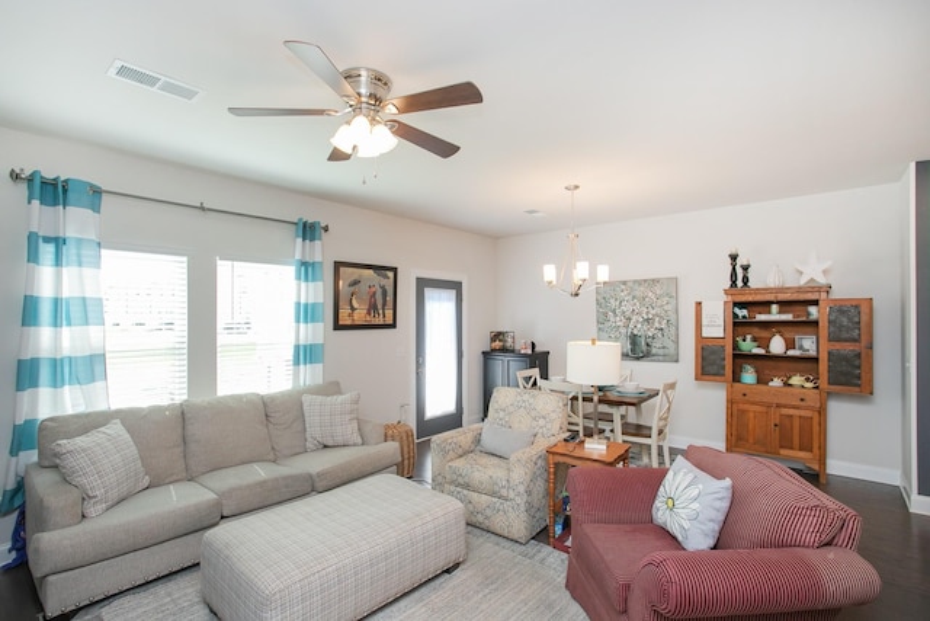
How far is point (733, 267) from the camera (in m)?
4.602
